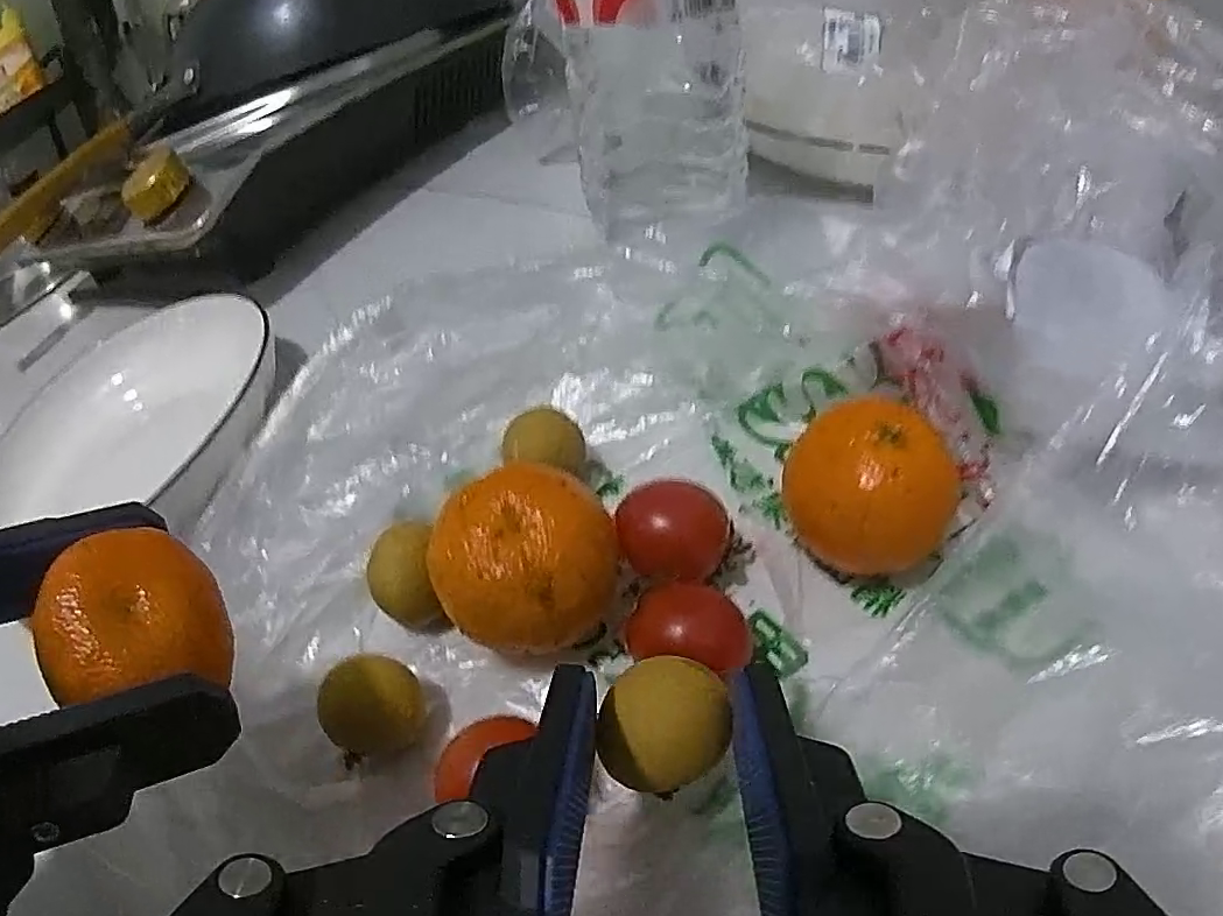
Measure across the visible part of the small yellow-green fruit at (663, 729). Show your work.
Physical span ~ 2.5 cm
Edge pixels: (663, 657), (663, 794)
Span in the image = 794 - 657 = 137 px
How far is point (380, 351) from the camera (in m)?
0.193
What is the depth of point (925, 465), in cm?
15.9
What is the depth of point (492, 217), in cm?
36.0
